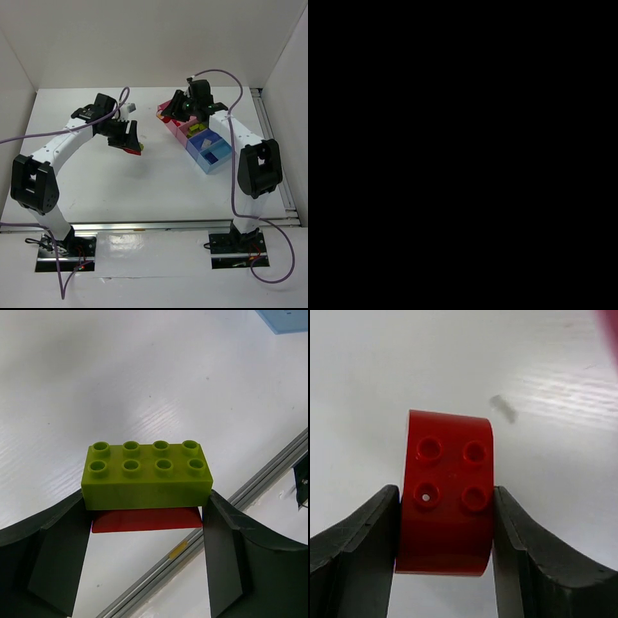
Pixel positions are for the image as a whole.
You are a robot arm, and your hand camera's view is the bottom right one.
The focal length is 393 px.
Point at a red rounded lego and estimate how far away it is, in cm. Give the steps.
Location: (444, 493)
Edges: (442, 574), (456, 414)
Apparent span = √((456 - 442)² + (574 - 414)²) = 161 px
Physical span ≈ 5.7 cm
Depth = focal length · physical span / apparent span = 393 · 5.7 / 161 = 13.9 cm
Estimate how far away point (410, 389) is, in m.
0.40
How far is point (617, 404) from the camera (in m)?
0.27
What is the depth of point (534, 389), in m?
0.31
